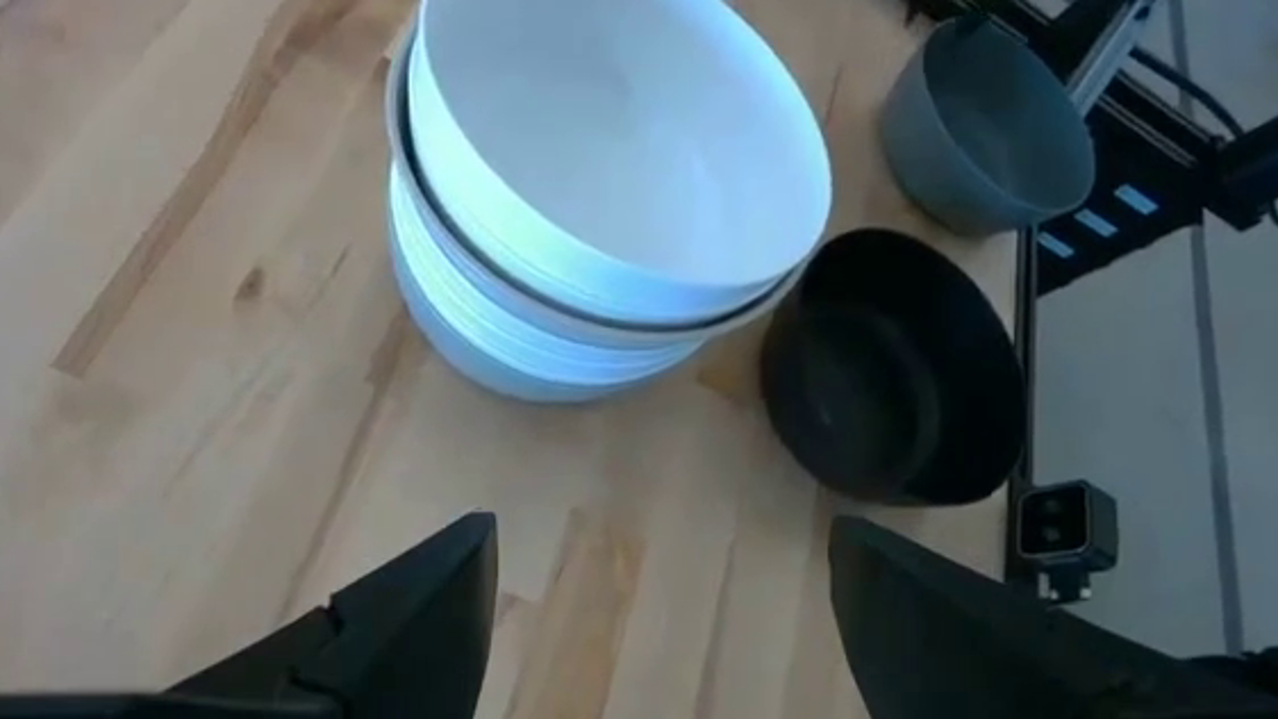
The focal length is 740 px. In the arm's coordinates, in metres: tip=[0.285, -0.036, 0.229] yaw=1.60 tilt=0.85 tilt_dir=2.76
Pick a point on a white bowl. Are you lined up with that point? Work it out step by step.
White bowl: pixel (624, 155)
Where the gripper would land if lowered vertically: (394, 673)
Gap right in the image ≈ 0.041 m
Gap up in the image ≈ 0.171 m
Image right, in the arm's axes = (cos(yaw), sin(yaw)) = (cos(1.60), sin(1.60)) = (-0.029, 1.000)
Image up, in the arm's axes = (-sin(yaw), cos(yaw)) = (-1.000, -0.029)
Move = gap right · image right + gap up · image up = 0.041 · (-0.029, 1.000) + 0.171 · (-1.000, -0.029) = (-0.172, 0.036) m
Target = tip + move = (0.285, -0.036) + (-0.172, 0.036) = (0.113, 0.000) m
Length of the move = √((-0.172)² + 0.036²) = 0.176 m
Lined up (within 0.02 m)? 0.176 ≥ 0.02, so no
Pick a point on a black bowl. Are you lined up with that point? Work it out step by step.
Black bowl: pixel (892, 367)
Where the gripper would land if lowered vertically: (394, 673)
Gap right in the image ≈ 0.291 m
Gap up in the image ≈ 0.193 m
Image right, in the arm's axes = (cos(yaw), sin(yaw)) = (cos(1.60), sin(1.60)) = (-0.029, 1.000)
Image up, in the arm's axes = (-sin(yaw), cos(yaw)) = (-1.000, -0.029)
Move = gap right · image right + gap up · image up = 0.291 · (-0.029, 1.000) + 0.193 · (-1.000, -0.029) = (-0.201, 0.285) m
Target = tip + move = (0.285, -0.036) + (-0.201, 0.285) = (0.084, 0.249) m
Length of the move = √((-0.201)² + 0.285²) = 0.349 m
Lined up (within 0.02 m)? 0.349 ≥ 0.02, so no
